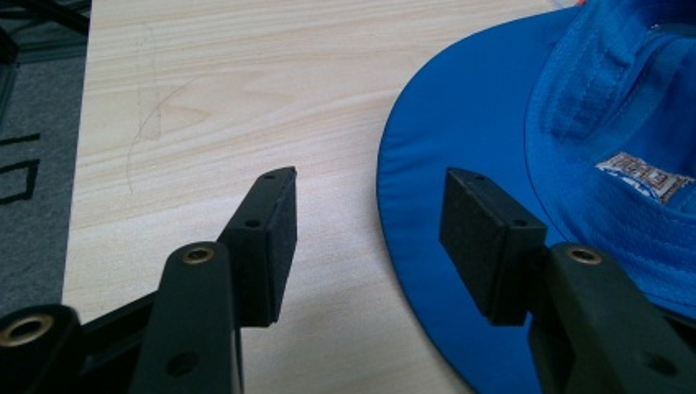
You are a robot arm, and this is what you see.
Of the spot at pixel (565,299) and the spot at pixel (153,155), the one in front from the camera's view is the spot at pixel (565,299).
Seen from the camera, the spot at pixel (325,30) lies at a depth of 21.1 centimeters.
The distance between the camera and the spot at pixel (357,92) comes out to 18.6 centimeters.
The image puts the spot at pixel (100,238) at a depth of 14.2 centimeters.
distance from the spot at pixel (100,238) to the spot at pixel (357,92) is roughly 13.4 centimeters
The vector from the spot at pixel (69,281) to the spot at pixel (153,155) has a length of 6.1 centimeters.
Relative to the camera, the spot at pixel (297,104) sits at a depth of 18.1 centimeters.
From the viewpoint of this photo, the spot at pixel (69,281) is 13.3 centimeters away.
